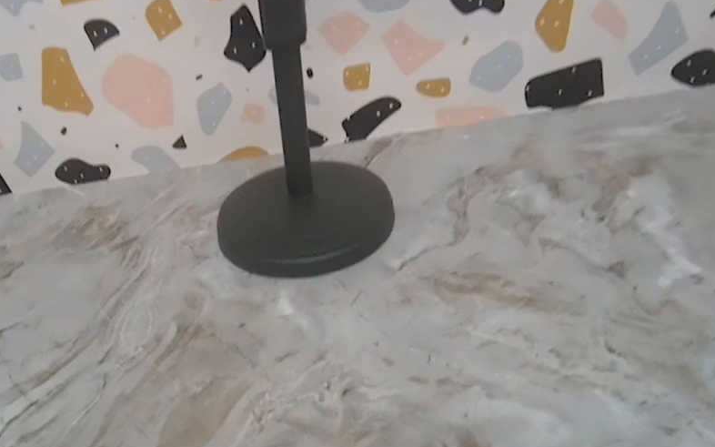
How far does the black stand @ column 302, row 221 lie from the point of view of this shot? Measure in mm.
383 millimeters
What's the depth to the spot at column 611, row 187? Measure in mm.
420 millimeters
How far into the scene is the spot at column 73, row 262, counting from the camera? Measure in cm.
39.0 centimeters
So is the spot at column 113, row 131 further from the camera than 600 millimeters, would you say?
No
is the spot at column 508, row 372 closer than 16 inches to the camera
Yes
